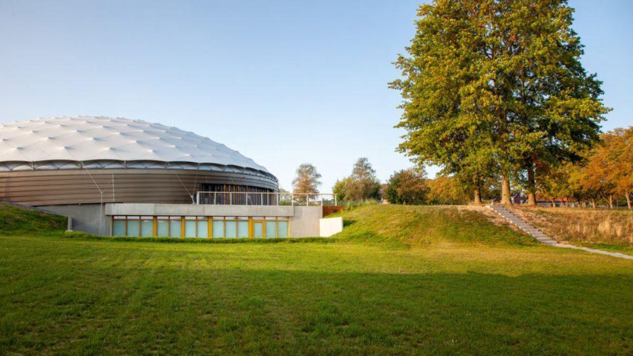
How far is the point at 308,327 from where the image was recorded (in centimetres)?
592

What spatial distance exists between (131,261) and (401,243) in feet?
43.0

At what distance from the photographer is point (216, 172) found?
110 feet

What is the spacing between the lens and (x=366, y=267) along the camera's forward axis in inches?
460

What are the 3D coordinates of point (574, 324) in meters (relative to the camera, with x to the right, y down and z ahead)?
(3.89, 2.20, 6.24)

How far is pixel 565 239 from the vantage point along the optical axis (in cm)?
2042

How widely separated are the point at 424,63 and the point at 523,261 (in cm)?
1565

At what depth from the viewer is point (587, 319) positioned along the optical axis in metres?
6.51

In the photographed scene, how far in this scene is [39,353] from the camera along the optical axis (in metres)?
4.76

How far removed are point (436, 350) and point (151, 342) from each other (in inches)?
140

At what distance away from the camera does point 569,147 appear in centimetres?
2478

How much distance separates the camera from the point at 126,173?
1160 inches

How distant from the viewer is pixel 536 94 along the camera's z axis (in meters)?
24.5

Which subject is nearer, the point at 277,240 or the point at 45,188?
the point at 277,240

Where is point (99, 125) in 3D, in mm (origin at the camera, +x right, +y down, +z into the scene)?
(-19162, -4661, 36500)

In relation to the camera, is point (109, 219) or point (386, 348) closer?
point (386, 348)

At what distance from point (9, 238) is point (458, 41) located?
950 inches

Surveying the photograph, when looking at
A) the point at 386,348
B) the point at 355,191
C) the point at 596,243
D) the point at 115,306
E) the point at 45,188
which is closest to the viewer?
the point at 386,348

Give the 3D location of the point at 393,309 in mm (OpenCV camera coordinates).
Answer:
(1291, 2215, 6945)

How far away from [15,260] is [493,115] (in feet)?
73.7

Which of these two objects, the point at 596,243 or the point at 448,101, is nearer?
the point at 596,243

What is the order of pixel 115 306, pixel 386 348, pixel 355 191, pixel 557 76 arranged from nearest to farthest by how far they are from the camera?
pixel 386 348 → pixel 115 306 → pixel 557 76 → pixel 355 191

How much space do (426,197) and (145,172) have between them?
35.7 metres
